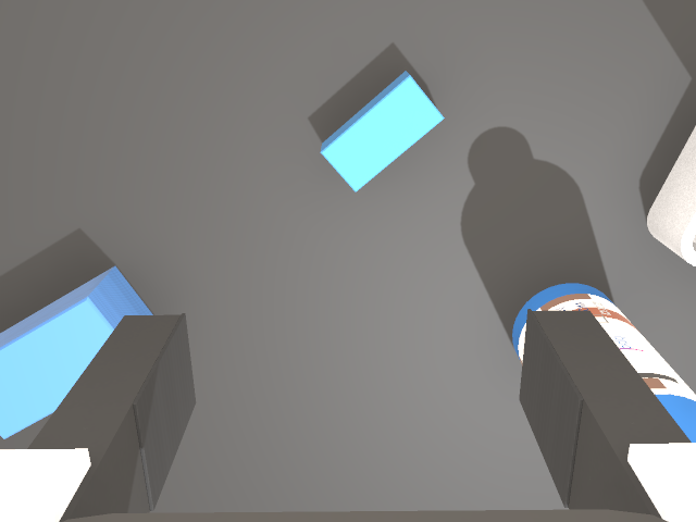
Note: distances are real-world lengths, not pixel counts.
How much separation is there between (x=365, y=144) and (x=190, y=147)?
9.7cm

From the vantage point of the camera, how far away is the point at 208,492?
1.428ft

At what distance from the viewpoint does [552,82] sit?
0.34 metres

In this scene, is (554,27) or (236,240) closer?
(554,27)

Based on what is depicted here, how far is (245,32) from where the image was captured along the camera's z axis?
0.33 meters

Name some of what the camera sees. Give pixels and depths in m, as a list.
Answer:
- block (381, 132): 0.324 m

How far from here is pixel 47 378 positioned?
1.152 feet

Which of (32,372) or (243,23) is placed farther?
(32,372)

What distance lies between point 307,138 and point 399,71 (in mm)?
60

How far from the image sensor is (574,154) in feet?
1.16

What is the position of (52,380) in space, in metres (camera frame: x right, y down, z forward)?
(-0.159, 0.064, 0.351)

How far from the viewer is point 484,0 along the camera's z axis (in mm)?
325

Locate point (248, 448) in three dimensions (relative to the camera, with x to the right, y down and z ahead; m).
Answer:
(-0.065, 0.122, 0.422)

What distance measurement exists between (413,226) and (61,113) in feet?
0.65

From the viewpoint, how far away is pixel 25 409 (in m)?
0.36

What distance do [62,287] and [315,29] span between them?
0.680ft

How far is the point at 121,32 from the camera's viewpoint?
33.0 centimetres

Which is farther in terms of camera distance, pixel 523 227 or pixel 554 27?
pixel 523 227
